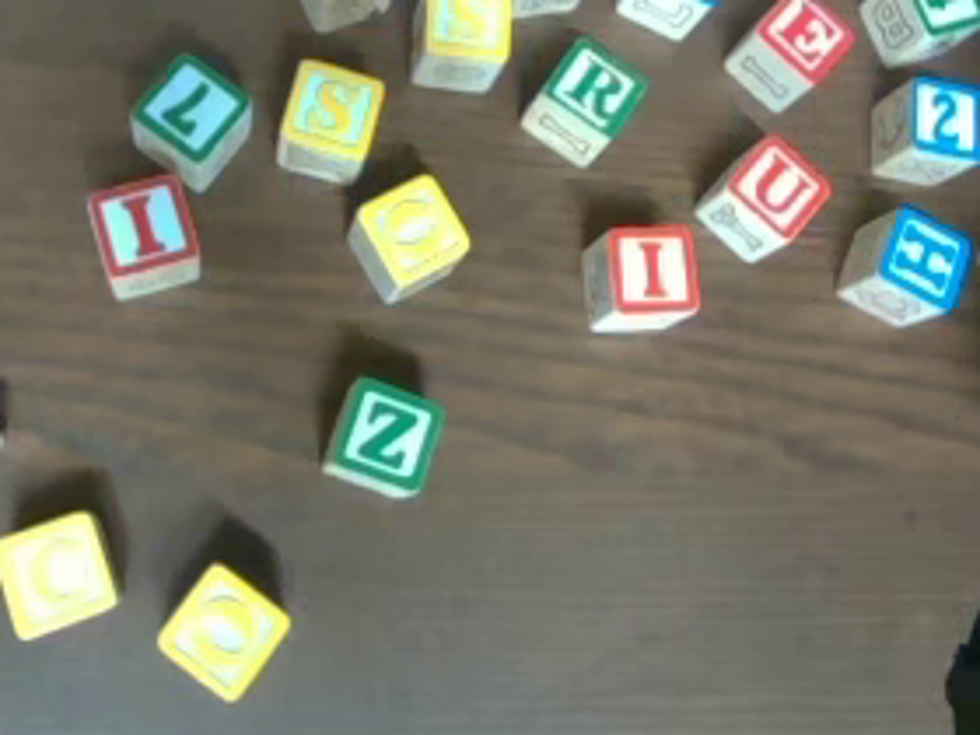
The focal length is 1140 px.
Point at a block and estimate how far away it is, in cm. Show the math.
Position in the image: (638, 264)
Edge pixels: (586, 283), (698, 275)
Span in pixels = √((698 - 586)² + (283 - 275)²) = 112 px
Real span ≈ 3.8 cm
Distance = focal length · real span / span in pixels = 1140 · 3.8 / 112 = 38.7 cm
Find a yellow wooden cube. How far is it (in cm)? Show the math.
Position in the image: (54, 565)
Edge pixels: (5, 592), (107, 555)
Span in pixels = √((107 - 5)² + (592 - 555)²) = 109 px
Real span ≈ 3.1 cm
Distance = focal length · real span / span in pixels = 1140 · 3.1 / 109 = 32.4 cm
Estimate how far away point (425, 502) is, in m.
0.39
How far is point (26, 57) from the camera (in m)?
0.40
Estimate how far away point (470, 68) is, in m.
0.41
